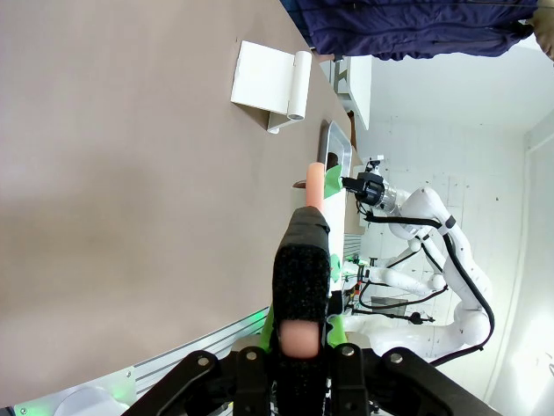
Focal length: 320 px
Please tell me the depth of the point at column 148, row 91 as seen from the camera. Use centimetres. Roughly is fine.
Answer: Roughly 30 centimetres from the viewpoint.
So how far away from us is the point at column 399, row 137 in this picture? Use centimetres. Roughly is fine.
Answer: About 267 centimetres from the camera.
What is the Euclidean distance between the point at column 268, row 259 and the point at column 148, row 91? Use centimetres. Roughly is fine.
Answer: Looks like 39 centimetres.
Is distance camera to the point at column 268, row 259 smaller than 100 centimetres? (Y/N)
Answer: Y
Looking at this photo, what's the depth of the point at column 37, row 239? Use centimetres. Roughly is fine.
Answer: That's 20 centimetres.
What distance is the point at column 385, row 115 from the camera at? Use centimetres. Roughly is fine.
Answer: 271 centimetres, roughly.
